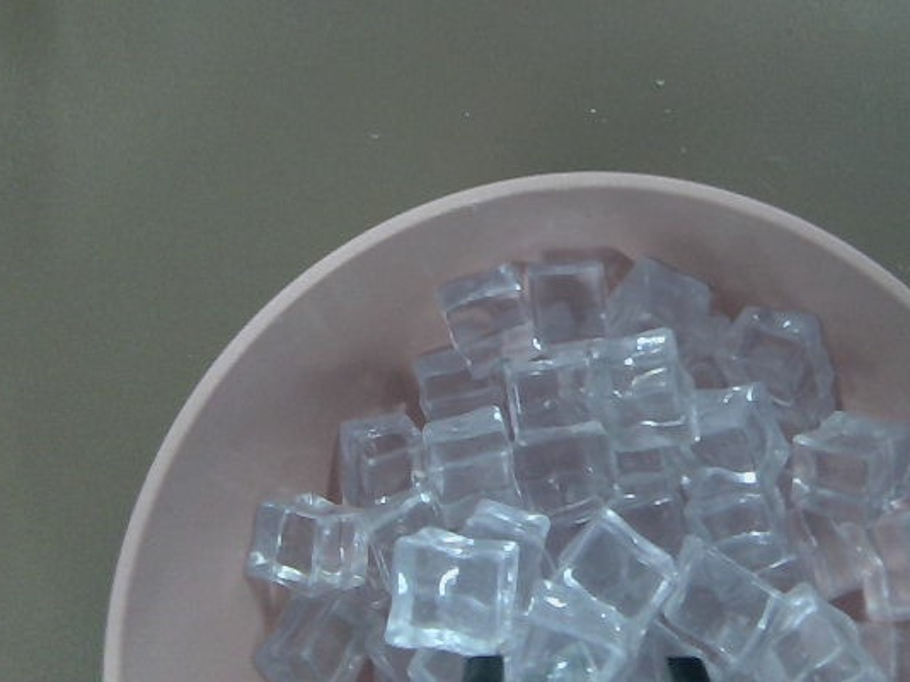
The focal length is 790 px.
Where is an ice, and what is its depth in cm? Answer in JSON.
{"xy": [454, 589], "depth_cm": 17.3}
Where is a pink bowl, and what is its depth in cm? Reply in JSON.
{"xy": [326, 353], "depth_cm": 19.7}
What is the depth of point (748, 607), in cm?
19.0
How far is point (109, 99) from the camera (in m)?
0.271
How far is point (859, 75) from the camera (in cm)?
27.6
